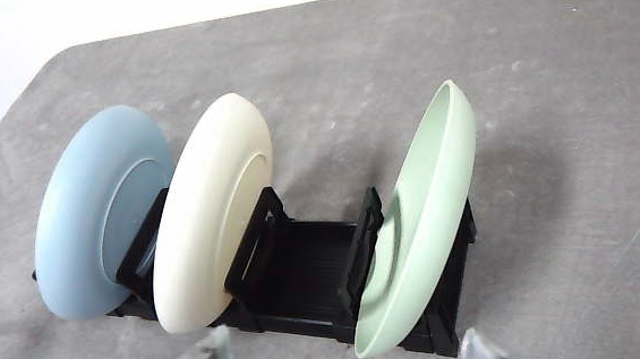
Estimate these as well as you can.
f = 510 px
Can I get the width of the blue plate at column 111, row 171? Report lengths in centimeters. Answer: 8.7 centimeters
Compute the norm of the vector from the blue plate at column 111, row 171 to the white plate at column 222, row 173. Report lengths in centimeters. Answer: 13.7 centimeters
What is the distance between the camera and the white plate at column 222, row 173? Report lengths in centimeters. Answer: 34.6 centimeters
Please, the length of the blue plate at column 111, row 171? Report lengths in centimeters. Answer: 19.0 centimeters
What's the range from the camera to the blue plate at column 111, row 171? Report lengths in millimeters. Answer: 425 millimeters
